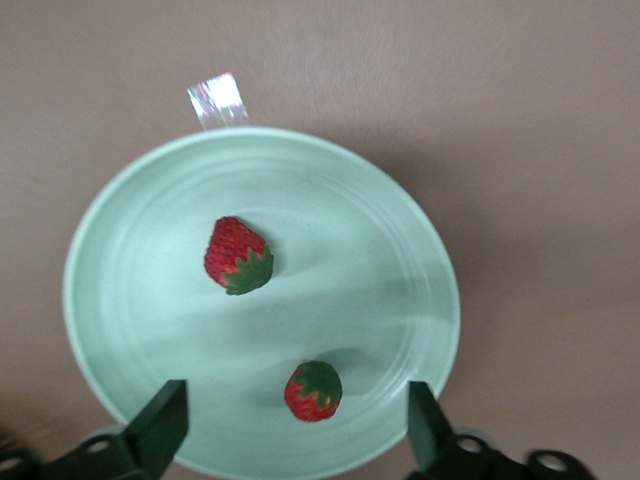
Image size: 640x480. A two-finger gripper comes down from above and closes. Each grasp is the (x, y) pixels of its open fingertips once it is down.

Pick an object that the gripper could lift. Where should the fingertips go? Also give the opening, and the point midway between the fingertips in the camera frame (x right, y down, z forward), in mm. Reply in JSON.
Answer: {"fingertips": [[269, 377], [359, 383]], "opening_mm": 51, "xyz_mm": [-5, 77, 218]}

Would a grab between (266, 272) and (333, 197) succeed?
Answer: No

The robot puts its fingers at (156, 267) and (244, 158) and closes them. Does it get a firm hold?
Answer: No

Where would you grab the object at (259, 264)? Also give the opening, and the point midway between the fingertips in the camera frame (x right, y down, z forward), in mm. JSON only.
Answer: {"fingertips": [[208, 284], [274, 218]], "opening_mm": 50, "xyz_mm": [-42, 4, 197]}

